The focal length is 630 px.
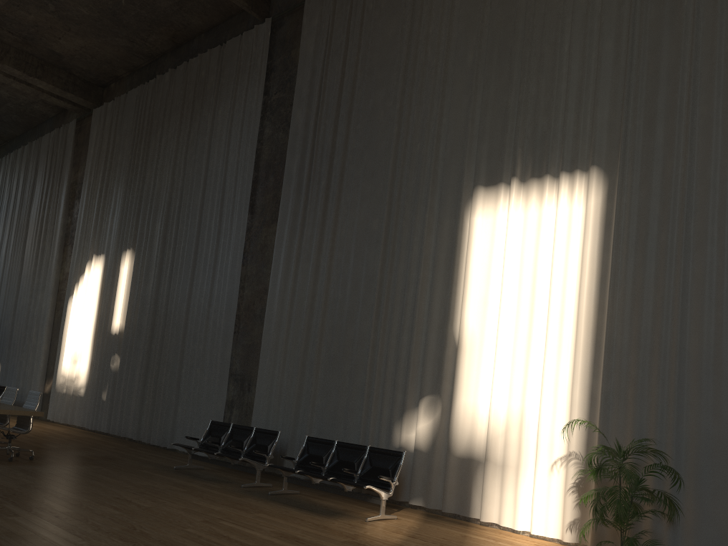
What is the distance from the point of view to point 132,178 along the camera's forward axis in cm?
1584

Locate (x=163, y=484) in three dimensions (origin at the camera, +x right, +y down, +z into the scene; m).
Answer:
(-2.69, 2.82, 8.15)

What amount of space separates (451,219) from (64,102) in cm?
1395

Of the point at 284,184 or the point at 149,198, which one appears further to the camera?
the point at 149,198

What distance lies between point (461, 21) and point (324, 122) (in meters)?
2.84

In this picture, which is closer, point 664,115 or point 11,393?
point 664,115

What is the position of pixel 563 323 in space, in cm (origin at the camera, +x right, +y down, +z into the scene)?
(236, 60, 742)

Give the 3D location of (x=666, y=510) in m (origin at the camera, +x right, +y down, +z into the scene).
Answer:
(3.10, 2.41, 6.18)

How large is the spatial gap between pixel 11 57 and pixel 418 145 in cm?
1243

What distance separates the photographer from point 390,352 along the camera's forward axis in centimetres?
908

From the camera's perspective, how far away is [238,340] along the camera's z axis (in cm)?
1187

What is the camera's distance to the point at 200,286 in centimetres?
1278

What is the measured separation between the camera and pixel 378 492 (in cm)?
721

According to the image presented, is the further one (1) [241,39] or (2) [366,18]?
(1) [241,39]

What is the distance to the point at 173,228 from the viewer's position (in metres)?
14.0

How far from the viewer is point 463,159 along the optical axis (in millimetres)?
9022

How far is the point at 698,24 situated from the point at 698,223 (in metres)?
2.24

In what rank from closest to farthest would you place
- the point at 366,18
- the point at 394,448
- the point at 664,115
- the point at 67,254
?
the point at 664,115 < the point at 394,448 < the point at 366,18 < the point at 67,254

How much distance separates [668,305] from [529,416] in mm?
1983

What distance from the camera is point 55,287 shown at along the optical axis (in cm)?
1791

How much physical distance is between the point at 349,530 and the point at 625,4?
689 cm

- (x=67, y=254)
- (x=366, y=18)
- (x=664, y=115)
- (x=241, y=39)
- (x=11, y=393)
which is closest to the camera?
(x=664, y=115)

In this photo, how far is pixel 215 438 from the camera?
10086 mm
